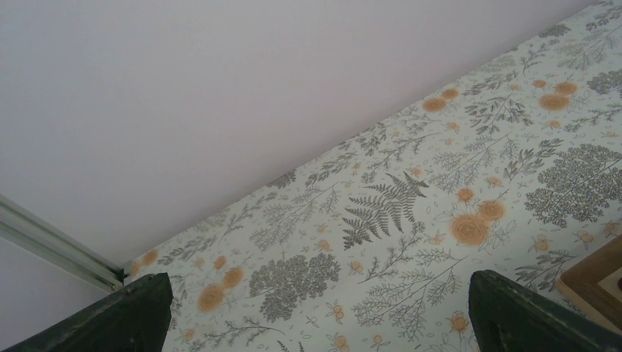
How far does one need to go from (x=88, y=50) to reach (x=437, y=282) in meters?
0.499

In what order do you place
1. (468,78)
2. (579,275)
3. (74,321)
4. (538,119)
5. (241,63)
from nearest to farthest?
(74,321) → (579,275) → (241,63) → (538,119) → (468,78)

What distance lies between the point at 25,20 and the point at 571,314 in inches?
19.54

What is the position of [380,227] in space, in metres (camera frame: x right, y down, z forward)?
(0.095, 0.074, 0.445)

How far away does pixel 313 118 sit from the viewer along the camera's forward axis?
0.550 metres

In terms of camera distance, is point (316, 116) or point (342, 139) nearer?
point (316, 116)

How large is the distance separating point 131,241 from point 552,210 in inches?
24.90

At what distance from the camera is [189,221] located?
56.7 centimetres

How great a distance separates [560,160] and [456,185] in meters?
0.139

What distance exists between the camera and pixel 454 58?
0.597 meters

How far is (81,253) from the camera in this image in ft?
1.648

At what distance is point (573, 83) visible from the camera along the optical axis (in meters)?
0.514

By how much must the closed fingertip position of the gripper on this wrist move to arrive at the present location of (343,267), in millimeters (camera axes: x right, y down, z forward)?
(40, 88, 327)

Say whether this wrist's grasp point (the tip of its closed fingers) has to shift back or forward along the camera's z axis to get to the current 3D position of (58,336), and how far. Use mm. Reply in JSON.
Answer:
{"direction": "back", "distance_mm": 36}

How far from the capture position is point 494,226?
15.68 inches

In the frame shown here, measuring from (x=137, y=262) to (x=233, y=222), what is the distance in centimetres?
18.1

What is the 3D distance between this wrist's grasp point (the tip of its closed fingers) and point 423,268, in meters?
0.334

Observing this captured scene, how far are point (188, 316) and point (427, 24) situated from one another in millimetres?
593

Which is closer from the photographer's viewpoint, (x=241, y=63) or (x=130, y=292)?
(x=130, y=292)

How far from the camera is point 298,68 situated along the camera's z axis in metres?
0.492

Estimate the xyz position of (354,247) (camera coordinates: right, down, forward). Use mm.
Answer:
(58, 99, 436)

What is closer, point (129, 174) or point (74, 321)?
point (74, 321)

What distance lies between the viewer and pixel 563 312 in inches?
2.54

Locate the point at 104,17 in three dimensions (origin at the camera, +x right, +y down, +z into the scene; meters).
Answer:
(-0.242, -0.184, 0.366)

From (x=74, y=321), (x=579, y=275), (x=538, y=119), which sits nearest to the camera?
(x=74, y=321)

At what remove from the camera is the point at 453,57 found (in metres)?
0.595

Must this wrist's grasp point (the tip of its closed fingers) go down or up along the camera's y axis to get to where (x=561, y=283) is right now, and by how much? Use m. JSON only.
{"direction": "down", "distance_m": 0.076}
